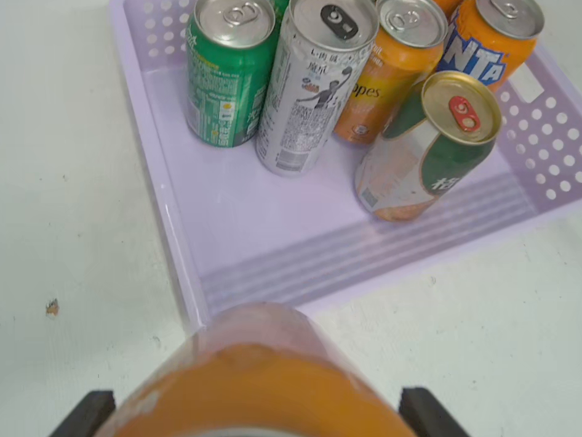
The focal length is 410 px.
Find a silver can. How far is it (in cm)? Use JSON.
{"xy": [331, 19], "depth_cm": 25.0}
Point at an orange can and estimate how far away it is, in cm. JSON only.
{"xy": [413, 26], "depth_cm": 29.9}
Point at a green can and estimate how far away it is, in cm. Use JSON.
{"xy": [232, 24], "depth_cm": 27.8}
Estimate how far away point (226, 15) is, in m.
0.281
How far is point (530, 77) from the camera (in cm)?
37.1
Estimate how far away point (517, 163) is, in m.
0.392
